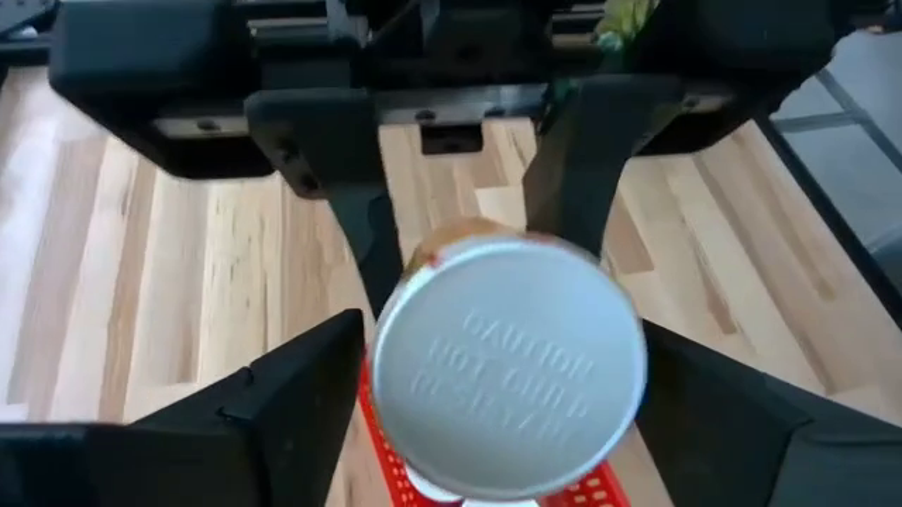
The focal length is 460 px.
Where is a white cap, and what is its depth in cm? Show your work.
Position in the image: (509, 358)
Edge pixels: (372, 368), (646, 368)
Size in pixels = 646 - 372 = 274 px
Real size ≈ 4.5 cm
Depth = focal length × real size / size in pixels = 460 × 4.5 / 274 = 7.6 cm
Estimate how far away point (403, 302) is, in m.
0.071
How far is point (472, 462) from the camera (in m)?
0.076
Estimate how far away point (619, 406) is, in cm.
7.6
